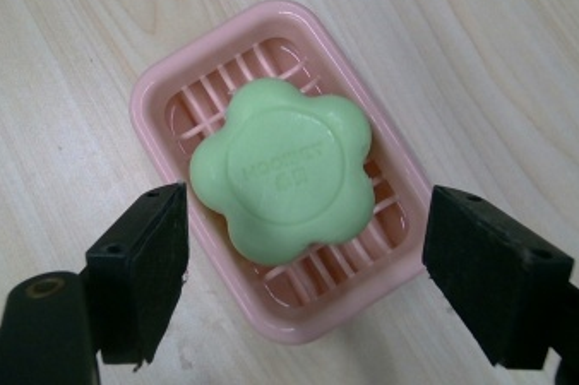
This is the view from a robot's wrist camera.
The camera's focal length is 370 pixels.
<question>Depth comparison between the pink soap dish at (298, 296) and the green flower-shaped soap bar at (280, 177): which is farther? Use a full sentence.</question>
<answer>Between the pink soap dish at (298, 296) and the green flower-shaped soap bar at (280, 177), the object deeper in the scene is the pink soap dish.</answer>
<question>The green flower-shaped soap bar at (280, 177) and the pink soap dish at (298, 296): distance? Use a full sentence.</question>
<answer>The green flower-shaped soap bar at (280, 177) and the pink soap dish at (298, 296) are 5.8 cm apart.</answer>
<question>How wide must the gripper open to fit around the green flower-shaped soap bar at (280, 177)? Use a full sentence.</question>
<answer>The breadth of the green flower-shaped soap bar at (280, 177) is about 5.7 cm.</answer>
